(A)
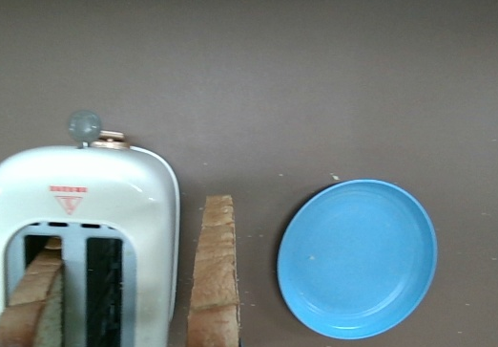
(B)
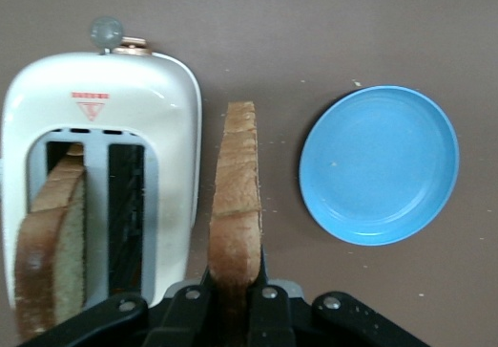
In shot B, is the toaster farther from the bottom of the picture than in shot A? yes
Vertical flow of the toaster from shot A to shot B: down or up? up
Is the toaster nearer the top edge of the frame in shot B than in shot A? yes
